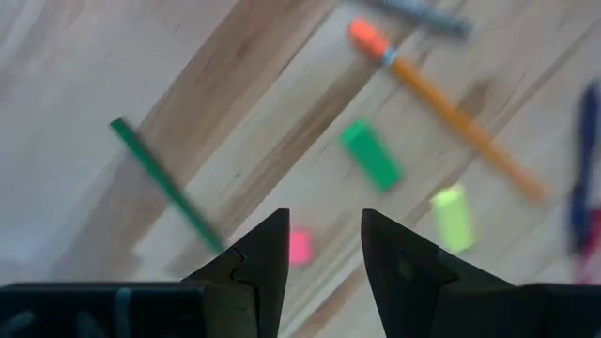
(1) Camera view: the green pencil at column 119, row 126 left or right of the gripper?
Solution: Looks like left.
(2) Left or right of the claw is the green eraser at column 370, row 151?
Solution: I'm going with right.
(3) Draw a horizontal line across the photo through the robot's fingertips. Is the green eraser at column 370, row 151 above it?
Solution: Yes.
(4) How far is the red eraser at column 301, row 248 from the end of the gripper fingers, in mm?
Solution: Distance is 110 mm.
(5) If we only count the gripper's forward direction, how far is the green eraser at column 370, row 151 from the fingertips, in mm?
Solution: Close to 96 mm.
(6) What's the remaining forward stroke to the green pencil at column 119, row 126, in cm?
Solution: About 8.2 cm.
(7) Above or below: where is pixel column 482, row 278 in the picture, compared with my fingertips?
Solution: In the picture, pixel column 482, row 278 is below the fingertips.
